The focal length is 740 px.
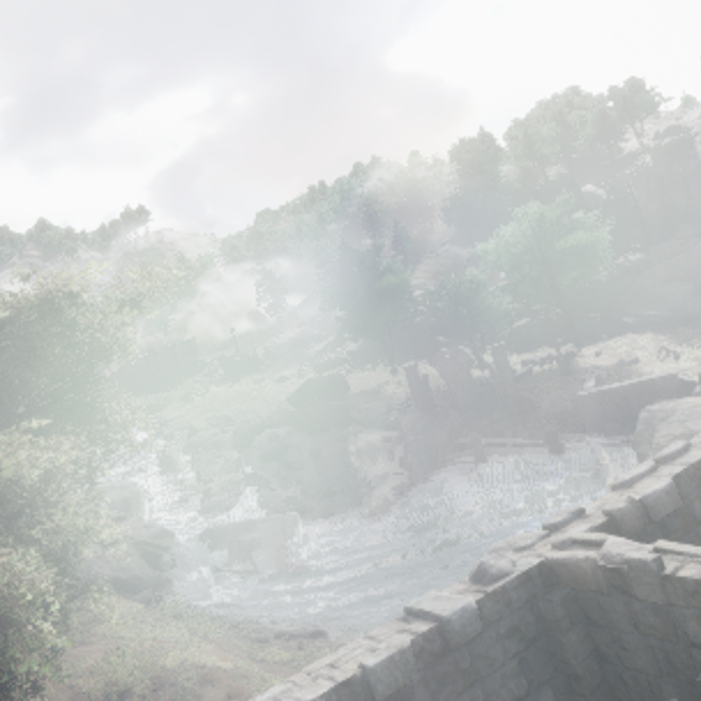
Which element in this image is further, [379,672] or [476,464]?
[476,464]

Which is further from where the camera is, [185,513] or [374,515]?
[185,513]

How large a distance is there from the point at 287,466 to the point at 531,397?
19.0 metres

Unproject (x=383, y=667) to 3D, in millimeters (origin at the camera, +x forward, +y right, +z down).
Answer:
(8195, 344, 3084)

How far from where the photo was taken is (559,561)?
929 cm

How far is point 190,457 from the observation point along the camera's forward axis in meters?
68.5

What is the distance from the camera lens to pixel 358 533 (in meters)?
46.2

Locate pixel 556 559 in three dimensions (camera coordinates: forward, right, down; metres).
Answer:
(9.33, 2.44, 2.36)

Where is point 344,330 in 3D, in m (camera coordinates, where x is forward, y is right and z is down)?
(69.24, -0.51, -2.23)

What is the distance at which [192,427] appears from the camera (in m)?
72.9

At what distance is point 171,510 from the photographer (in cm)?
6221

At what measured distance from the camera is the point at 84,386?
73.6 feet

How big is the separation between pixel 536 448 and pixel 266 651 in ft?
82.0

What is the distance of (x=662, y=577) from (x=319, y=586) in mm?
32482

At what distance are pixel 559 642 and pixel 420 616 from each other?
5.52 ft

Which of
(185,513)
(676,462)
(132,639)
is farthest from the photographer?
(185,513)

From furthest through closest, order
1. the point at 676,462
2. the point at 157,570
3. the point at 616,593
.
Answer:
the point at 157,570, the point at 676,462, the point at 616,593

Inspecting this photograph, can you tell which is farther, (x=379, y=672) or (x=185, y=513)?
(x=185, y=513)

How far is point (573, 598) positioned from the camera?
926 cm

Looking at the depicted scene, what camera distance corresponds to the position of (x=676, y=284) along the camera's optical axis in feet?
216

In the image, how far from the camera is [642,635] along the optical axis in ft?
28.4

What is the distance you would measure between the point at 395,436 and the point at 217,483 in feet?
56.4

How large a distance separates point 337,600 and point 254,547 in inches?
381
